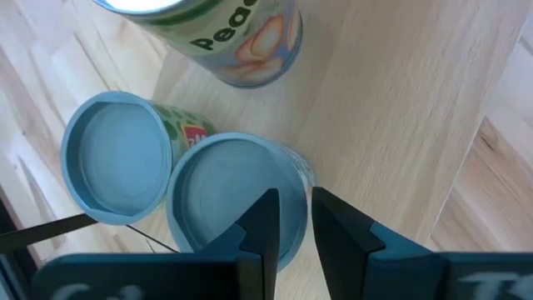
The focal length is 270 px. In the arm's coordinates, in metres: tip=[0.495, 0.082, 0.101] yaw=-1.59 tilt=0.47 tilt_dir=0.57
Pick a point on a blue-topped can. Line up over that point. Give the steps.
Blue-topped can: at (233, 187)
Going straight down, the gripper lands at: (294, 199)
Gap right in the picture ≈ -0.028 m
Gap up in the picture ≈ 0.003 m
Picture right, in the arm's axes = (cos(yaw), sin(yaw)) = (cos(-1.59), sin(-1.59)) = (-0.019, -1.000)
Picture up, in the arm's axes = (-sin(yaw), cos(yaw)) = (1.000, -0.019)
Move = gap right × picture right + gap up × picture up = -0.028 × (-0.019, -1.000) + 0.003 × (1.000, -0.019) = (0.004, 0.028) m
Target = tip + move = (0.495, 0.082) + (0.004, 0.028) = (0.499, 0.110) m
Length of the move = √(0.004² + 0.028²) = 0.028 m
Already lined up (within 0.02 m)? 0.028 ≥ 0.02, so no
